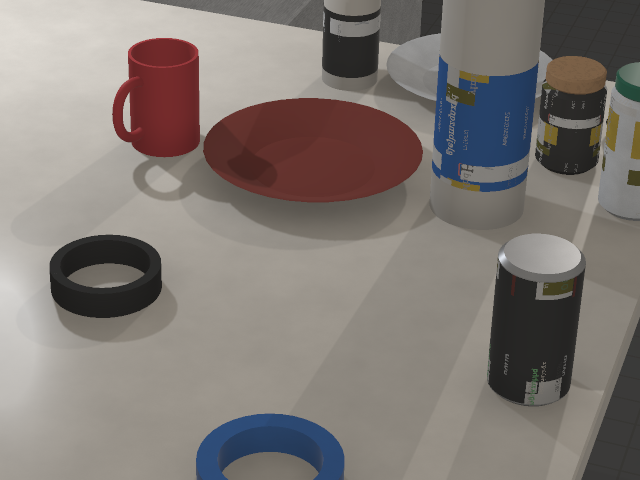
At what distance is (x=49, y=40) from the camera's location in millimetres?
1861

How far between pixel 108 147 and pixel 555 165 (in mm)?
436

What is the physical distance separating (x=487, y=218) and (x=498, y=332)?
257mm

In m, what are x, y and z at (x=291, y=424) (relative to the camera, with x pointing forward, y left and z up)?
(1.243, 0.021, -0.136)

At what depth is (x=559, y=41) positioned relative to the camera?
3.677m

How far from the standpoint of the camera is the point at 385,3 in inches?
122.09

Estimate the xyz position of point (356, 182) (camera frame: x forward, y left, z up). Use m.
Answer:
(1.597, -0.035, 0.054)

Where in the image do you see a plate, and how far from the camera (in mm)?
(313, 150), 1649 mm

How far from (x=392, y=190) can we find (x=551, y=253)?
13.58 inches

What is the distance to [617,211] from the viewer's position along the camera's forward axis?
155.0 centimetres

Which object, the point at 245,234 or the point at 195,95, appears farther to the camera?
the point at 195,95

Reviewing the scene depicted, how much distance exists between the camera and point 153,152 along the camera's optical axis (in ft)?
5.371

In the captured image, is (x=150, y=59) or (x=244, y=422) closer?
(x=244, y=422)

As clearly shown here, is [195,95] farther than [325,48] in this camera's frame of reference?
No

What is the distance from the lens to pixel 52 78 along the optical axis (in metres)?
1.781

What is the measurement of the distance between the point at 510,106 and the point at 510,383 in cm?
28.7

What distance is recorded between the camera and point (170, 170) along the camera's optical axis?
5.303 ft

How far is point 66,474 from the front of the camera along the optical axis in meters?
1.225
